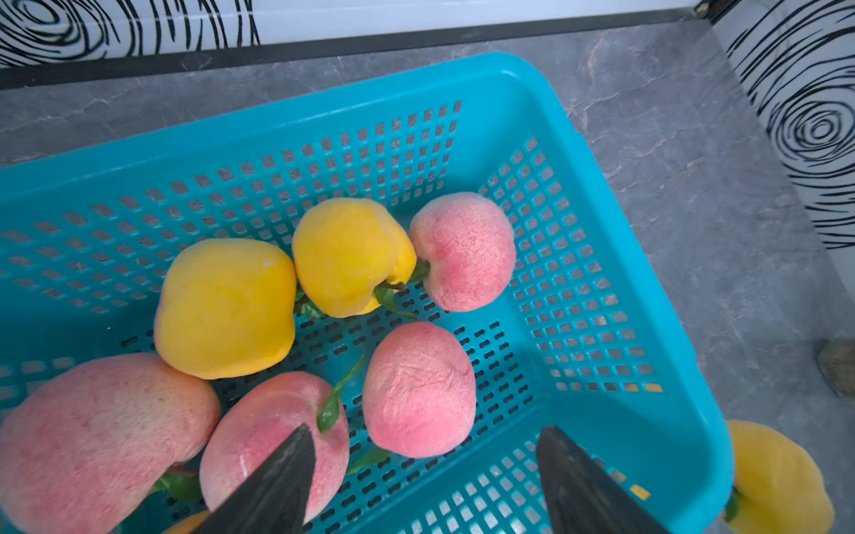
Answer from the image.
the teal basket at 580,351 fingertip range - 161 millimetres
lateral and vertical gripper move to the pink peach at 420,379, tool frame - 3 millimetres left, then 39 millimetres down
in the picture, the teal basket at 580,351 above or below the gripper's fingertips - above
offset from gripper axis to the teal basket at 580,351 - 110 millimetres right, then 56 millimetres down
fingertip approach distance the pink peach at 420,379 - 62 millimetres
